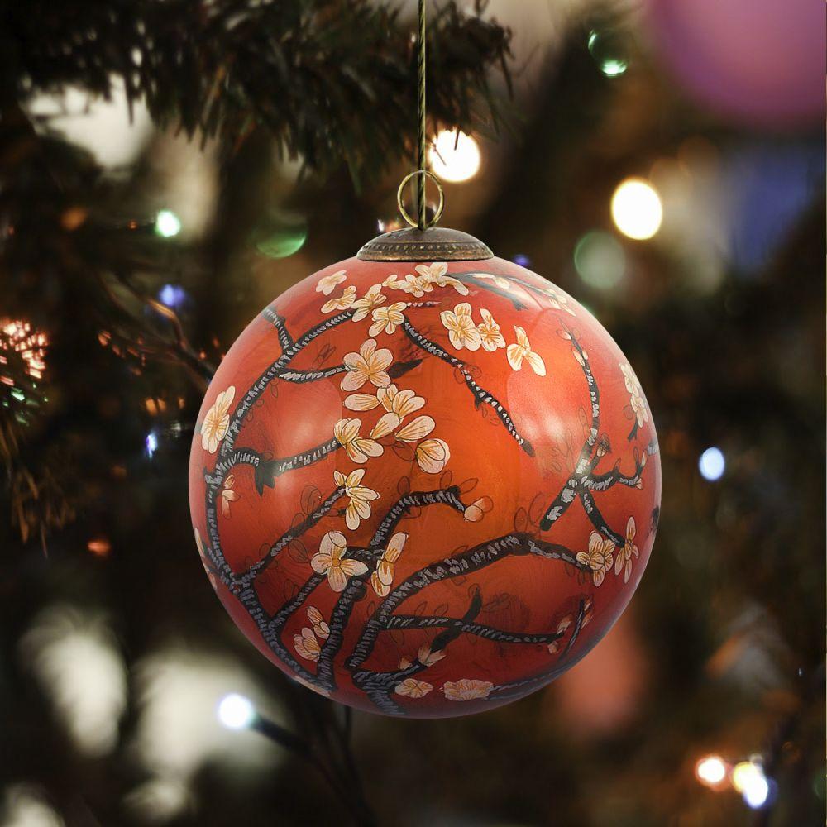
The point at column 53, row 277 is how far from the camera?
The z-distance from the camera to the point at column 53, row 277 is 40.2 centimeters.
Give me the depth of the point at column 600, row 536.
From the lens, the point at column 600, row 536 is about 25.3 centimeters away.
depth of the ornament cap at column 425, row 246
The camera is separated from the ornament cap at column 425, row 246 by 26.8 centimeters.
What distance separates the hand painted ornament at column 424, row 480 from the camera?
Measured from the camera, the hand painted ornament at column 424, row 480 is 23.9 centimeters away.
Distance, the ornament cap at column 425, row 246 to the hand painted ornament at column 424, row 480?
The direct distance between the ornament cap at column 425, row 246 and the hand painted ornament at column 424, row 480 works out to 4.8 centimeters.
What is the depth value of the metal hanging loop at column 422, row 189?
The metal hanging loop at column 422, row 189 sits 27.2 centimeters from the camera.
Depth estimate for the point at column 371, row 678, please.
Relative to the camera, the point at column 371, row 678 sits at a depth of 25.5 centimeters.
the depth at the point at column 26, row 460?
The camera sees the point at column 26, row 460 at a depth of 40.5 centimeters.
